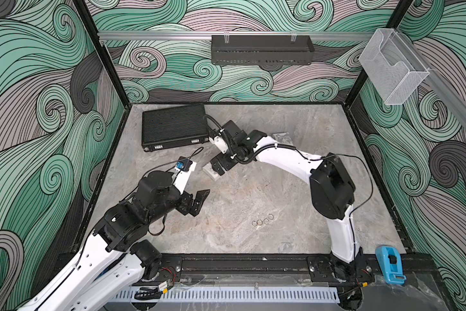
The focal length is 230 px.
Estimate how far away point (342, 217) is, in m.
0.528
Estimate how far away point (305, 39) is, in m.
0.966
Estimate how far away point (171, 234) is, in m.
0.824
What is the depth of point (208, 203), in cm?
89.9
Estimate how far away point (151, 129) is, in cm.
104.9
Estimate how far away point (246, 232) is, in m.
0.825
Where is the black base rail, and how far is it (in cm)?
(320, 265), 74.8 cm
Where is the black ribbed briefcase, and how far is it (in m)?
(162, 129), 1.050 m
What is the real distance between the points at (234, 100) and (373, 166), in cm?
73.2
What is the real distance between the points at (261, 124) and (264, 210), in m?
0.424
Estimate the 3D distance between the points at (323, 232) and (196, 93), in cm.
83.5
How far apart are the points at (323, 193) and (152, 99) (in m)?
1.019
